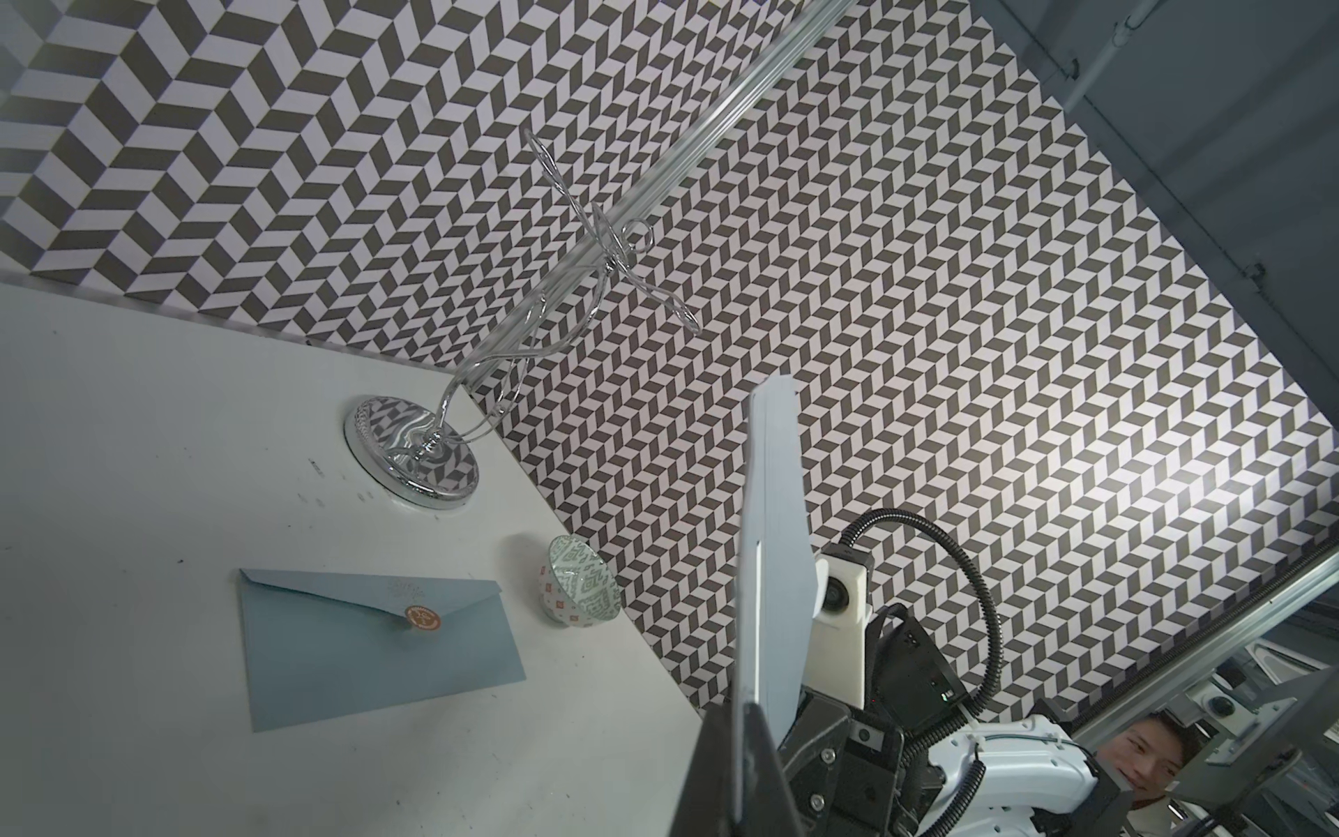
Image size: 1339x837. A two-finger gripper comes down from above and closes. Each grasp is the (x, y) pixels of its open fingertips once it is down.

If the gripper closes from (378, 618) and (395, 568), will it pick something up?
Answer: No

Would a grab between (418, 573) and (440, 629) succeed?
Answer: No

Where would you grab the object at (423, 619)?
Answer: [[407, 590], [428, 649]]

